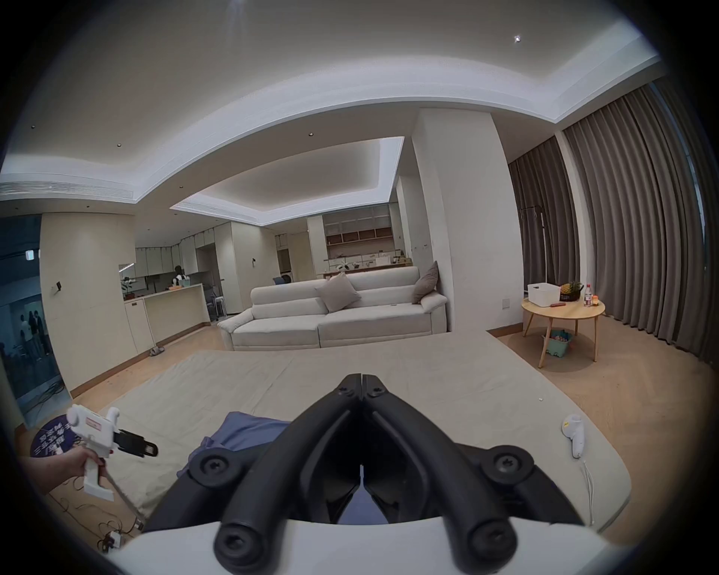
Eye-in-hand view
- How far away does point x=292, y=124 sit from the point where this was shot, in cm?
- 160.9 cm
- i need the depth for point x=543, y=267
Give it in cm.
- 261.1 cm
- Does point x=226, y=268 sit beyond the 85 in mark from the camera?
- Yes
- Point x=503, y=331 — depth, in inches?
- 72.2 in
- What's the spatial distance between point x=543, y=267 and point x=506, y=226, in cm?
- 186.8 cm
